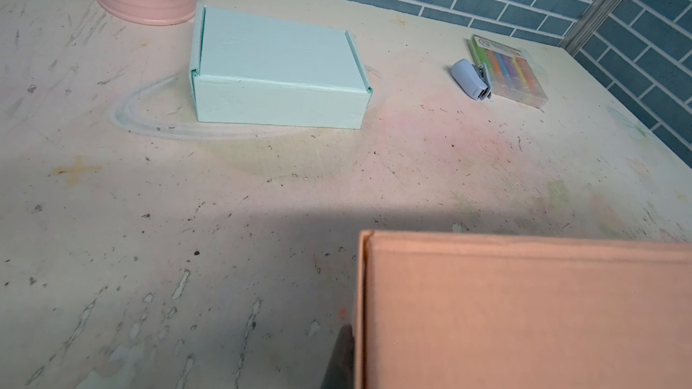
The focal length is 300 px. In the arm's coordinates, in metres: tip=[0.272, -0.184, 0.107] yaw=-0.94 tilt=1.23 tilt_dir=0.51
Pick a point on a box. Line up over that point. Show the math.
Box: pixel (274, 71)
Where the gripper would land: (359, 338)
Error right in the picture ≈ -0.058 m
Error up in the picture ≈ 0.204 m
Picture right, in the arm's axes = (cos(yaw), sin(yaw)) = (cos(-0.94), sin(-0.94)) = (0.590, -0.808)
Picture up, in the arm's axes = (-sin(yaw), cos(yaw)) = (0.808, 0.590)
Move = error right · picture right + error up · picture up = -0.058 · (0.590, -0.808) + 0.204 · (0.808, 0.590) = (0.131, 0.167) m
Goal = tip + move = (0.272, -0.184) + (0.131, 0.167) = (0.403, -0.017) m
Length of the move = √(0.131² + 0.167²) = 0.212 m
Lined up to begin with (within 0.02 m)? 0.212 ≥ 0.02, so no
